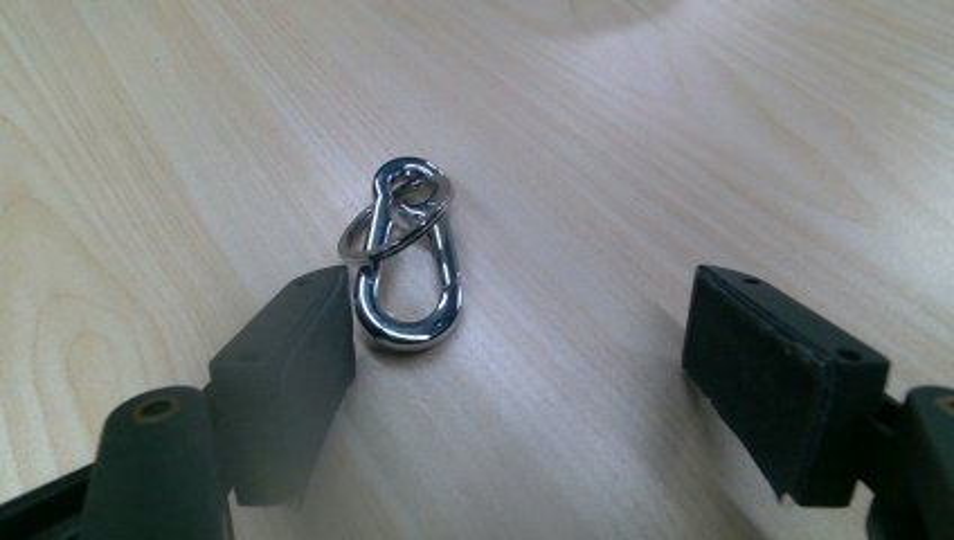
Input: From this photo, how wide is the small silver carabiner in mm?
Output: Approximately 24 millimetres.
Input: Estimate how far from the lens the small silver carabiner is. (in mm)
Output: Approximately 123 millimetres.
